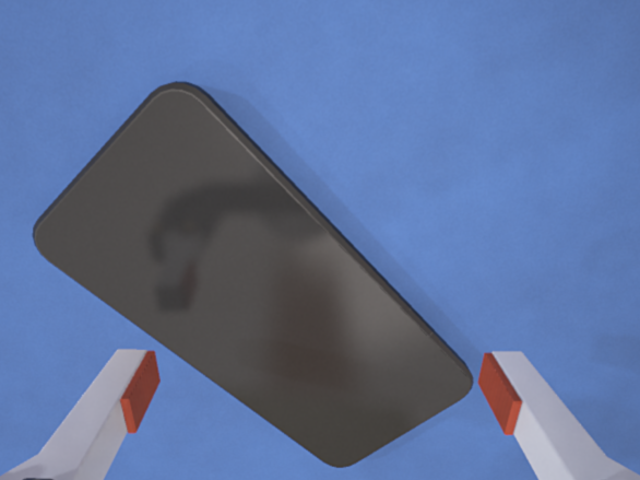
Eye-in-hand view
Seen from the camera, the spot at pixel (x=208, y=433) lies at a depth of 17 centimetres.
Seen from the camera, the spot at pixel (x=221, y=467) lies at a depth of 18 centimetres.
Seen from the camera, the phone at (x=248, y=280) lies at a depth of 13 centimetres.
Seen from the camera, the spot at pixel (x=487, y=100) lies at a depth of 12 centimetres.
